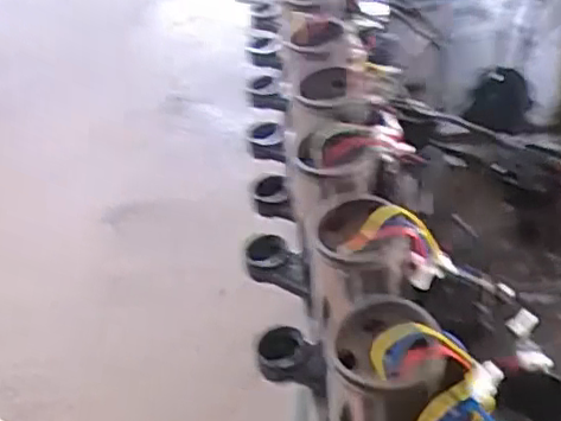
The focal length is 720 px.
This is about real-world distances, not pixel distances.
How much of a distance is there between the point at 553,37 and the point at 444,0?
26.6 centimetres

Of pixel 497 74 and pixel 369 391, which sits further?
pixel 497 74

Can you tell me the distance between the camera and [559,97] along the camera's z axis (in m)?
0.983

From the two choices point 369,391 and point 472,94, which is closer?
point 369,391

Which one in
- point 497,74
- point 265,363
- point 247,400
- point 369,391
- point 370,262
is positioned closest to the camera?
point 369,391

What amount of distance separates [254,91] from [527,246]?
0.531 metres

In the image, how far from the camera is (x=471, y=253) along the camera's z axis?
85.1 cm

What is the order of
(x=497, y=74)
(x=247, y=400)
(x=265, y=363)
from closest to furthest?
(x=265, y=363)
(x=497, y=74)
(x=247, y=400)

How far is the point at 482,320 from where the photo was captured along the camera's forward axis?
0.663 meters

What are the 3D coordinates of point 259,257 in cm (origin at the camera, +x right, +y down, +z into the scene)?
(-2.5, 5.6, 84.8)

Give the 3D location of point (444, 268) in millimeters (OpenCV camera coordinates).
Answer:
(152, 54, 663)

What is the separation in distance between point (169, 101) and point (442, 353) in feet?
7.428

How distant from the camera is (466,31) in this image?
1.274 metres

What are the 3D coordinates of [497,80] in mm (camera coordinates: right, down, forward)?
(303, -182, 994)

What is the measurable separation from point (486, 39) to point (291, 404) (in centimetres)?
87.7

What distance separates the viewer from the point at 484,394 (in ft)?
1.446

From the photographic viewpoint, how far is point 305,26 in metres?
0.993

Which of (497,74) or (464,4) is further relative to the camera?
(464,4)

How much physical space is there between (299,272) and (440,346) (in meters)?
0.317

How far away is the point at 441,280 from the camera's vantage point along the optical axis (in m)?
0.650

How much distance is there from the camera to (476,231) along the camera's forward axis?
85.3 centimetres

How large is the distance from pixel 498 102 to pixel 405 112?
0.207 m

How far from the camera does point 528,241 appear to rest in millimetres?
844
